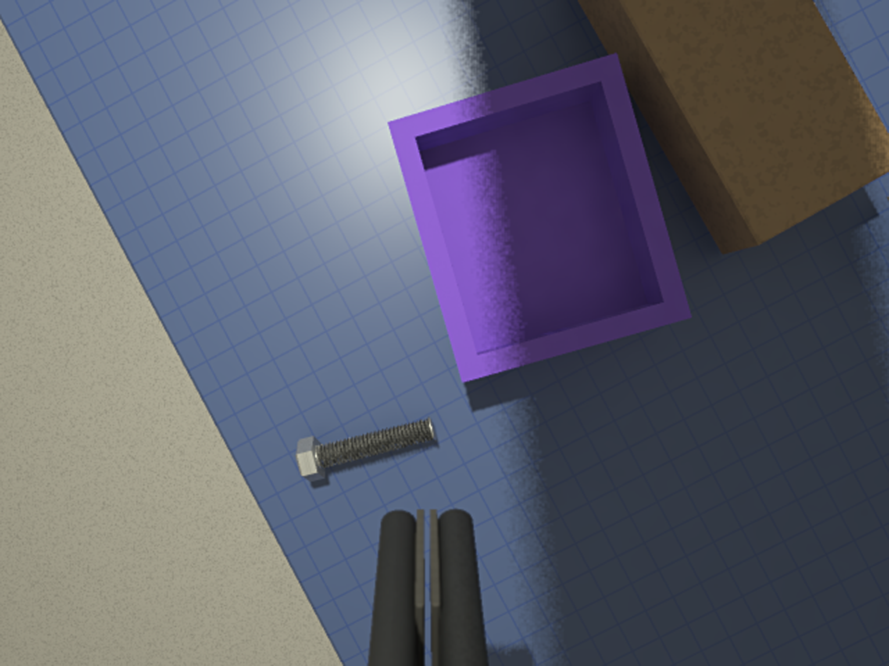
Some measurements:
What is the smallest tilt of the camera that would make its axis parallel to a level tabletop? 88°
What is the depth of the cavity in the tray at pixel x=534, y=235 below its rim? 1.9 centimeters
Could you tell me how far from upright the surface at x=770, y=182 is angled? 90°
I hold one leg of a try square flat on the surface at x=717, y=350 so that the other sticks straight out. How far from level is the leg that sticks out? 90°
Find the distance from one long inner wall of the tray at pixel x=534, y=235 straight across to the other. 7.1 centimeters
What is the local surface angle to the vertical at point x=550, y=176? 90°
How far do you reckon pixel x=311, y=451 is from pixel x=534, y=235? 12.4 centimeters
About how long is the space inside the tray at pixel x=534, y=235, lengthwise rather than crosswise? 8.4 centimeters
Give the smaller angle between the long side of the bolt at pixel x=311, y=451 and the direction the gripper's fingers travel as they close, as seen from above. 14°
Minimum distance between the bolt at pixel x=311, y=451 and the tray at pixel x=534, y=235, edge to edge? 2.1 centimeters
